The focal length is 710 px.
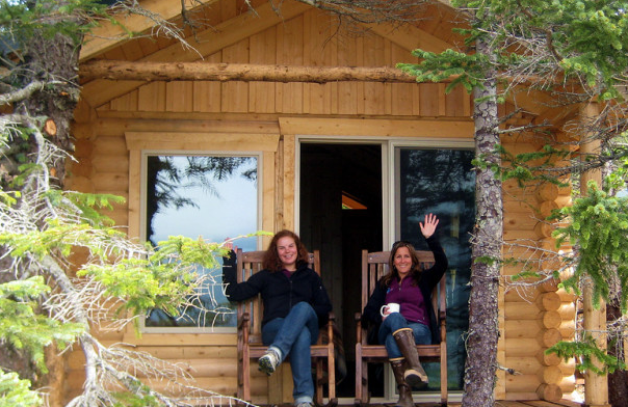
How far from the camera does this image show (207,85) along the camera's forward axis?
5.26m

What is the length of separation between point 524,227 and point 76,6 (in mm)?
3470

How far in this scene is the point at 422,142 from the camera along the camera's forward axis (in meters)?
5.30

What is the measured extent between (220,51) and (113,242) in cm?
297

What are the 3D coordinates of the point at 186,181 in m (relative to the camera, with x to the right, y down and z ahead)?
(-0.92, -0.16, 5.22)

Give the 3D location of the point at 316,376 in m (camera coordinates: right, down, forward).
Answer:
(0.02, 1.08, 4.42)

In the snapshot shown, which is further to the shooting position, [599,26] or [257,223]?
[257,223]

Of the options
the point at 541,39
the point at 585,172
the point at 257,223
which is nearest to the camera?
the point at 541,39

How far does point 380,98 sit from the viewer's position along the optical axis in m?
5.31

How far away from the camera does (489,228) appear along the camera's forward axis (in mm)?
3672

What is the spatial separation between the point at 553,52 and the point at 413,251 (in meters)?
1.83

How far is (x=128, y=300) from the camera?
2.50m

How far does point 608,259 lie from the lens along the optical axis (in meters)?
3.04

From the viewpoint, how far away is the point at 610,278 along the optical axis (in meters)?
3.19

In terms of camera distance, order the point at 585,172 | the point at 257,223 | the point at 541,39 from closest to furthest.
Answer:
the point at 541,39 → the point at 585,172 → the point at 257,223

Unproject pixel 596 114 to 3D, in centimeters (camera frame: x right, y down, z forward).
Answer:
(184, -58, 458)

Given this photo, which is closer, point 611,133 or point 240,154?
point 611,133

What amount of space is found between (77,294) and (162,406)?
0.58m

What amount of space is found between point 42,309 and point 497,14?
248cm

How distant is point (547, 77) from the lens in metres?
3.75

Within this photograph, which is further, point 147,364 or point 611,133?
point 611,133

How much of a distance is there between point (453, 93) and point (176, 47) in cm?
207

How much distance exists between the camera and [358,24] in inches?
207
